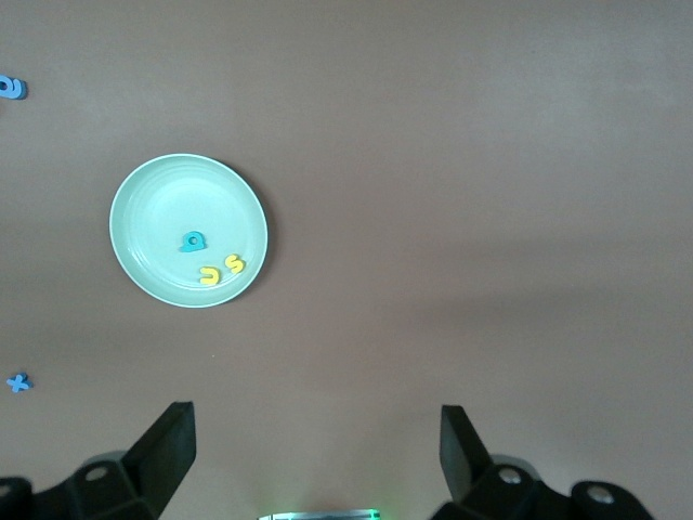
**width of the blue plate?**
19.7 centimeters

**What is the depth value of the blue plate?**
54.6 centimeters

